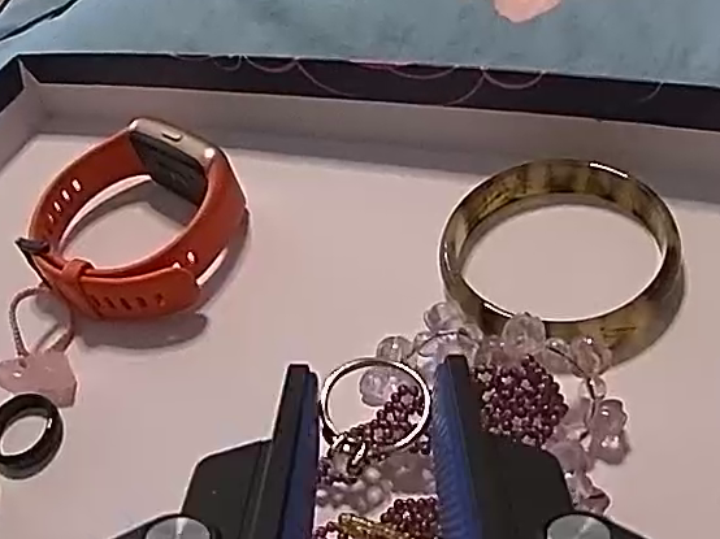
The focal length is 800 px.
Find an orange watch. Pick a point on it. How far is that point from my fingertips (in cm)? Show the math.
Where the fingertips would meet: at (376, 413), depth ≈ 12.9 cm
Orange watch: at (159, 287), depth ≈ 20.6 cm
Forward = object depth - fingertip depth = 20.6 - 12.9 = 7.7 cm
Right of the fingertips ≈ -5.7 cm
Down from the fingertips ≈ -1.1 cm
Total distance = √(forward² + right² + down²) = √(7.7² + (-5.7)² + (-1.1)²) = 9.6 cm
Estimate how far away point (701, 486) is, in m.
0.150
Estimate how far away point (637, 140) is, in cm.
21.4
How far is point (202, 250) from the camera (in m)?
0.216
